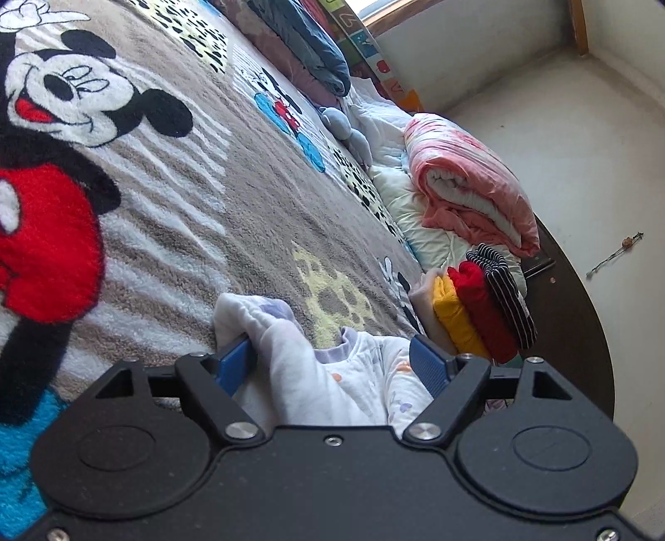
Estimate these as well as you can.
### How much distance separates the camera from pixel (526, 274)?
around 1.111 m

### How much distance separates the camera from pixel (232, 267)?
around 0.182 m

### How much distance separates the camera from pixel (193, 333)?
around 0.130 m

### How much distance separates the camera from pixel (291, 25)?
around 0.777 m

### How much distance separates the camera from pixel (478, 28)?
around 1.254 m

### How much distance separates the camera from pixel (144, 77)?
around 0.188 m

